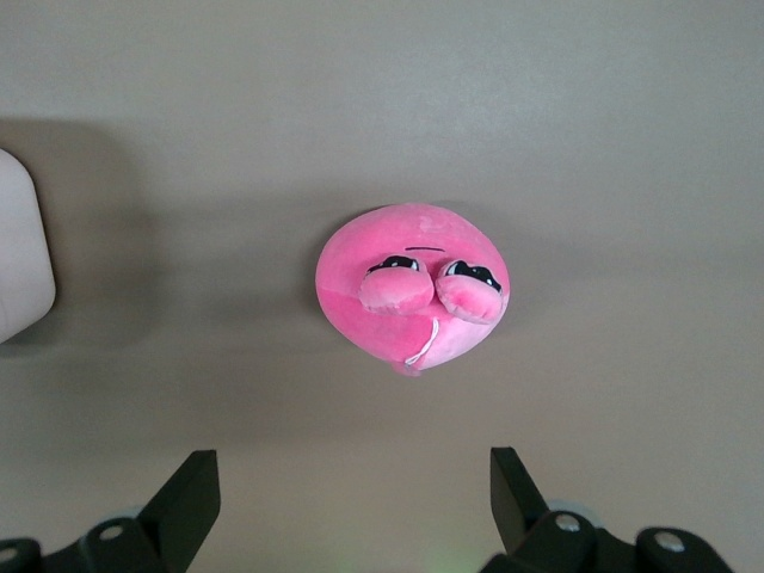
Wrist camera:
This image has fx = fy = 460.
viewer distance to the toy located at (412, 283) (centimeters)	32.7
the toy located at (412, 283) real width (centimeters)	16.0
